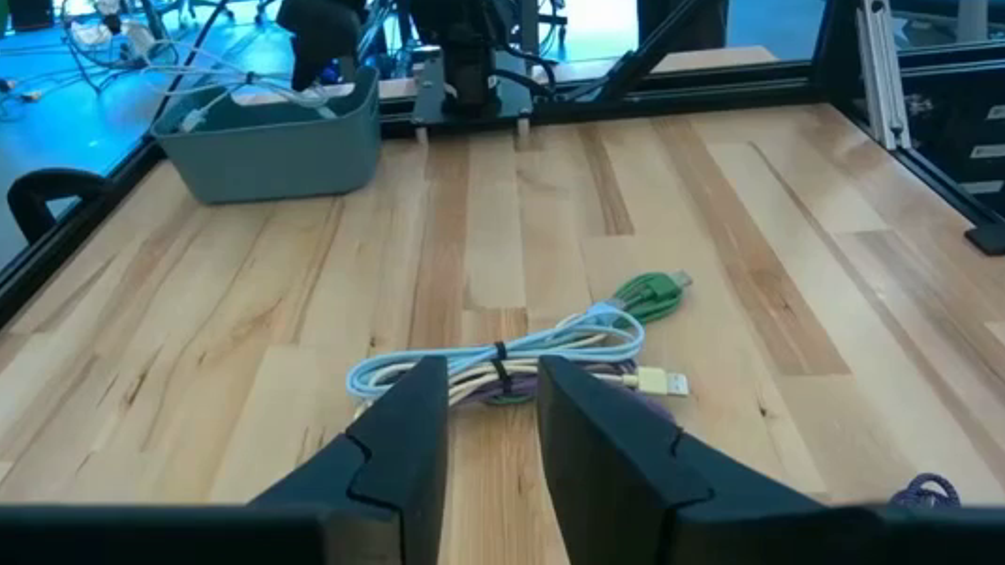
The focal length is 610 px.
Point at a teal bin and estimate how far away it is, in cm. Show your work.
Pixel: (267, 152)
Edges: (168, 154), (381, 126)
Size in pixels = √((381 − 168)² + (154 − 126)²) = 215 px
Actual size ≈ 20.1 cm
Depth = focal length × actual size / size in pixels = 610 × 20.1 / 215 = 57.0 cm
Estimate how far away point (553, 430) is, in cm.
9.5
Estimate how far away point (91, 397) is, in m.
0.406
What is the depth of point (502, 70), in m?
0.644
